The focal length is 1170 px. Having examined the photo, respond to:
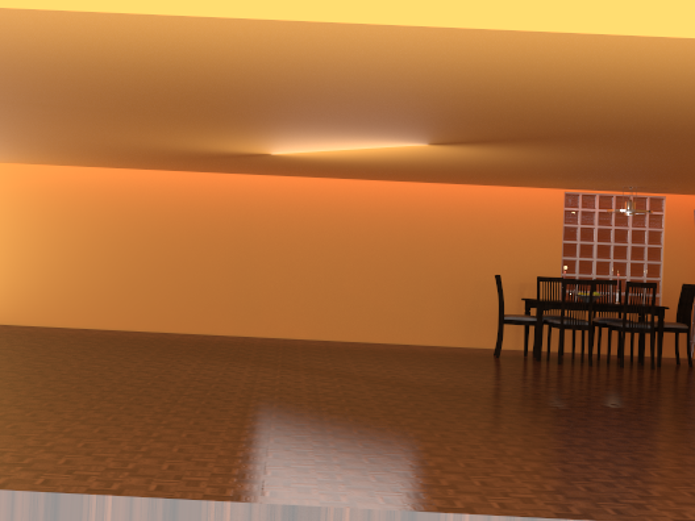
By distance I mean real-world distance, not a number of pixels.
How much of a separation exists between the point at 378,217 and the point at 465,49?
8.01 metres

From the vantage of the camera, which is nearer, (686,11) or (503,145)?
(686,11)

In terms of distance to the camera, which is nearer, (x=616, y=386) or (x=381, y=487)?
(x=381, y=487)

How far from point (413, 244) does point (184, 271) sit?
2.48 meters

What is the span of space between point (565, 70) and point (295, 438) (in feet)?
7.02

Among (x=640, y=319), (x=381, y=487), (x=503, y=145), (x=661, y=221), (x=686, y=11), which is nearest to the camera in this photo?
(x=686, y=11)

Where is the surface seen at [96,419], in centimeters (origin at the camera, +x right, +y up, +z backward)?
(-128, -81, -591)

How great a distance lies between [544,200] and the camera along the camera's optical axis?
12655 mm

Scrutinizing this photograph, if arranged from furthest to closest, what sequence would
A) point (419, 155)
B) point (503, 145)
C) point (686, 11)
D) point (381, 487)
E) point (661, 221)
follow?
point (661, 221), point (419, 155), point (503, 145), point (381, 487), point (686, 11)

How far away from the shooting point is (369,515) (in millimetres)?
4146

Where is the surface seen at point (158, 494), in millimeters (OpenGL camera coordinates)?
(-679, -839, -4179)

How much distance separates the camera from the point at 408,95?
19.3 ft

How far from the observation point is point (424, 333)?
496 inches

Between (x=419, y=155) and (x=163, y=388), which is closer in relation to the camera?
(x=163, y=388)

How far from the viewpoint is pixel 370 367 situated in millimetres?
9638

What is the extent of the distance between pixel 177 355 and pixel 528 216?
4.61 meters

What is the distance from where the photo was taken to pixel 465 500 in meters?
4.40

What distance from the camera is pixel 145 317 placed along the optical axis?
12445 millimetres

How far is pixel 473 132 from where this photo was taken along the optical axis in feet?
24.2

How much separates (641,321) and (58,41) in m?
7.61

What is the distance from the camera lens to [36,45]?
15.8 ft

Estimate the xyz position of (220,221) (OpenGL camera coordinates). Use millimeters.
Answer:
(-1365, 417, -12481)

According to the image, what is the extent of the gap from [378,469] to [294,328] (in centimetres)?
761
